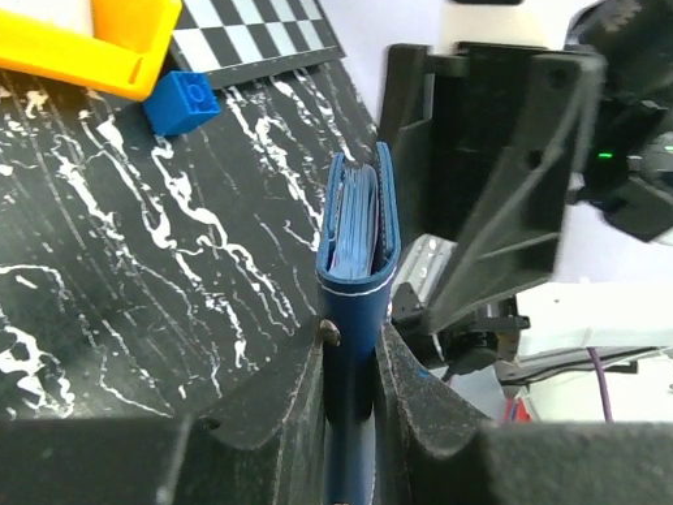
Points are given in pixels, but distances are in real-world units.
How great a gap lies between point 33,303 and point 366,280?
241mm

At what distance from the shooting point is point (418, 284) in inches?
27.79

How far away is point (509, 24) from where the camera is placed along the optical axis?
0.228m

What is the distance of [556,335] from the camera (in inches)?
18.36

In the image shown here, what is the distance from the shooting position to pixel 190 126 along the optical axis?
0.393 metres

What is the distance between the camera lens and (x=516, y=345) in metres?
0.474

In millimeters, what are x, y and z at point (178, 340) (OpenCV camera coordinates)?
(-106, 59, 345)

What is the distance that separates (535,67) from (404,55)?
0.204ft

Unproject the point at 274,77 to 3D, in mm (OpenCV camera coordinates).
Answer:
(-66, -185, 547)

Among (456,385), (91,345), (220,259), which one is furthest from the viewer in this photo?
(456,385)

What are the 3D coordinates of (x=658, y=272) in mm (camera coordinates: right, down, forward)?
(453, 28, 695)

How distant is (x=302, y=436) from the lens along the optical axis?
71 millimetres

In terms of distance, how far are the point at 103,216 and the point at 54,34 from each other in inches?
4.17

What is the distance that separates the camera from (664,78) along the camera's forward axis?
0.824 ft

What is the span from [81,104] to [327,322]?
11.96 inches

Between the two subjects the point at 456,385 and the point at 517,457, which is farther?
the point at 456,385

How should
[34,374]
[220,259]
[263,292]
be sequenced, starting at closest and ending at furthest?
[34,374]
[220,259]
[263,292]

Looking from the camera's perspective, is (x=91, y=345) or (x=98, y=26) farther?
(x=98, y=26)

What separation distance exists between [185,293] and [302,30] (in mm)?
371

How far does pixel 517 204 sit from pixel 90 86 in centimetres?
26.4

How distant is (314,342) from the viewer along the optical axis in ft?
0.380

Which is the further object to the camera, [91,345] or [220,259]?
[220,259]

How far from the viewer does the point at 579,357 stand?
75.5 cm
